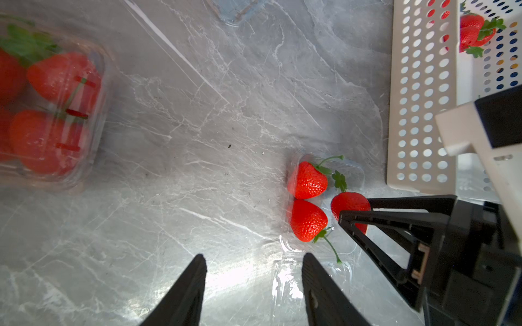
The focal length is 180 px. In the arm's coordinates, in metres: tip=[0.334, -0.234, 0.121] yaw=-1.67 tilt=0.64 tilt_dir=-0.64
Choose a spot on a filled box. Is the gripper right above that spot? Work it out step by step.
Filled box: pixel (51, 113)
Going straight down, the gripper lands at: (220, 218)
Offset right in the image: about -0.120 m
Offset up in the image: about 0.082 m
Image right, in the arm's axes = (cos(yaw), sin(yaw)) = (cos(-1.67), sin(-1.67)) = (-0.099, -0.995)
Image up, in the arm's axes = (-sin(yaw), cos(yaw)) = (0.995, -0.099)
Move = offset right * image right + offset up * image up = -0.120 * (-0.099, -0.995) + 0.082 * (0.995, -0.099) = (0.093, 0.111) m
Target = tip + move = (0.334, -0.234) + (0.093, 0.111) = (0.427, -0.123) m
Distance to move = sqrt(0.093^2 + 0.111^2) = 0.145 m
Lined up (within 0.02 m)? 0.145 >= 0.02, so no
